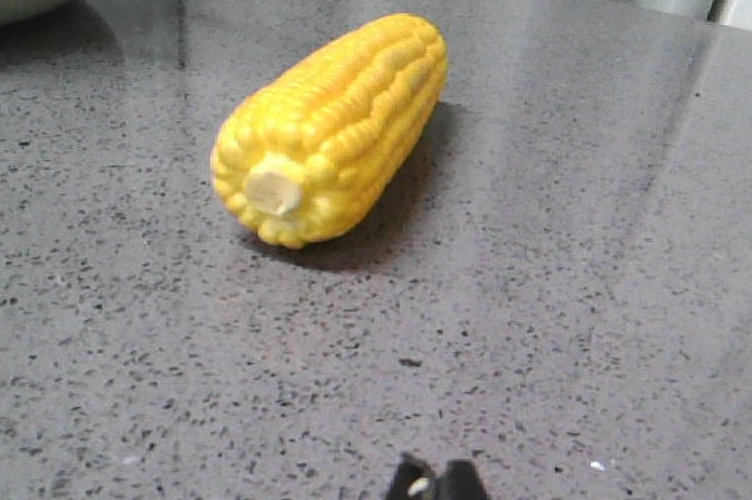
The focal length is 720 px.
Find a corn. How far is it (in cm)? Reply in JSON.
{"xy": [308, 151], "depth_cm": 20.3}
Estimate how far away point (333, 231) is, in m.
0.220
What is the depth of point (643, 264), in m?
0.263
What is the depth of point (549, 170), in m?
0.313
